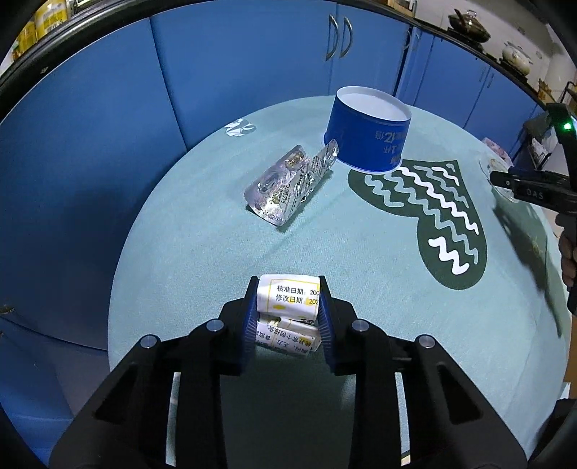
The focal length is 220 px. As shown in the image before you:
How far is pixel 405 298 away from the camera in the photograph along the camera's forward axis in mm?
123

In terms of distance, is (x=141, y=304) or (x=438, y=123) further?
(x=438, y=123)

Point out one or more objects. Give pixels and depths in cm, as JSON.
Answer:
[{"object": "small foil scrap", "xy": [240, 128], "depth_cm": 22.2}, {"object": "blue round tub", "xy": [368, 134], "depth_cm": 15.6}, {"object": "round table", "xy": [202, 260], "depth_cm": 13.8}]

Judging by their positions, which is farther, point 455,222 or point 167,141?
point 167,141

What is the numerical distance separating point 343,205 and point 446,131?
25.0 centimetres

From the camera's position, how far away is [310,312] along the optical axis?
0.099 m

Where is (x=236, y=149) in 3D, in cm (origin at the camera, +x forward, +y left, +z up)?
(20.0, 5.0, 7.9)

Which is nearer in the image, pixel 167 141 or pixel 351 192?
pixel 351 192

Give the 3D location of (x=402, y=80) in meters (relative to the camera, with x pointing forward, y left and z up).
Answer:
(0.831, -0.584, 0.772)

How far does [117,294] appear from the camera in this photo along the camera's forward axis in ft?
0.403

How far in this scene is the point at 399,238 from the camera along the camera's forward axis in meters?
0.147

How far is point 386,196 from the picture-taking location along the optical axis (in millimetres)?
168

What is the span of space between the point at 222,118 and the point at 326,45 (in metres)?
0.280

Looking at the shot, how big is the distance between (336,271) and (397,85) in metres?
1.189

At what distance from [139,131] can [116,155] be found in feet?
0.121

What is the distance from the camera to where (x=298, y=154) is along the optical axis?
17.2 centimetres

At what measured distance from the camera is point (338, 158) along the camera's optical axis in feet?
0.624

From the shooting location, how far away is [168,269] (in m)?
0.134
